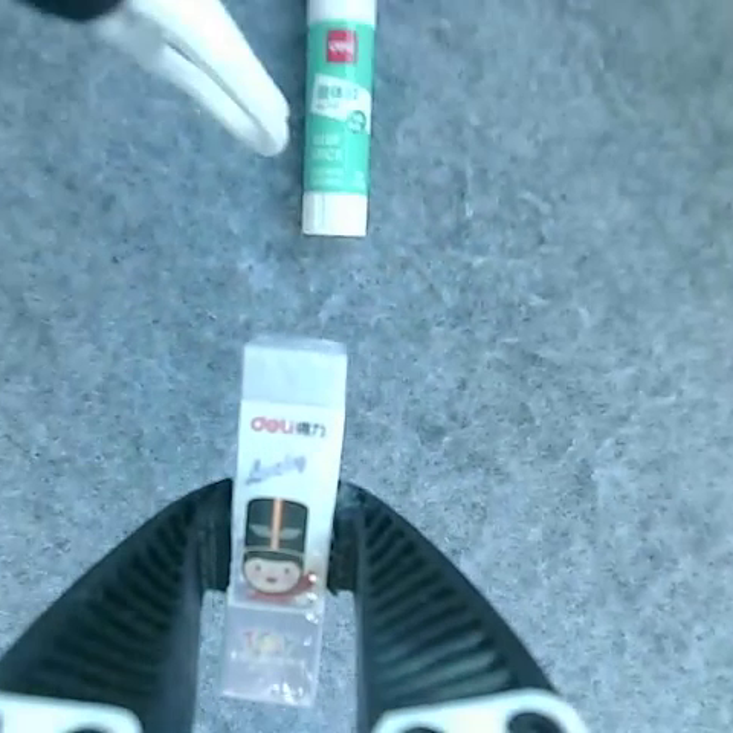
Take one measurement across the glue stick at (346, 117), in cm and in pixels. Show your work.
True size ≈ 2.0 cm
Opposite edges: (304, 116), (370, 119)
Apparent size = √((370 − 304)² + (119 − 116)²) = 66 px
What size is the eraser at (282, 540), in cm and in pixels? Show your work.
True size ≈ 6.7 cm
Opposite edges: (272, 703), (296, 339)
Apparent size = √((296 − 272)² + (703 − 339)²) = 365 px
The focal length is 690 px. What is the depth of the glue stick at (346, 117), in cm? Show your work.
Distance from the camera = focal length × true size ÷ apparent size = 690 × 2.0 ÷ 66 = 20.9 cm
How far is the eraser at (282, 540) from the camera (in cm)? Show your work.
Distance from the camera = focal length × true size ÷ apparent size = 690 × 6.7 ÷ 365 = 12.7 cm
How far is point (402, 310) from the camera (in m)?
0.232
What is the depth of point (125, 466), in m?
0.239
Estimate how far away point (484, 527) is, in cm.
24.6
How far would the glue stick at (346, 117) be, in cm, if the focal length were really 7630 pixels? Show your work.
Distance from the camera = focal length × true size ÷ apparent size = 7630 × 2.0 ÷ 66 = 231.2 cm
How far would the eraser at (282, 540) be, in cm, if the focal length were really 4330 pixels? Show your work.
Distance from the camera = focal length × true size ÷ apparent size = 4330 × 6.7 ÷ 365 = 79.5 cm
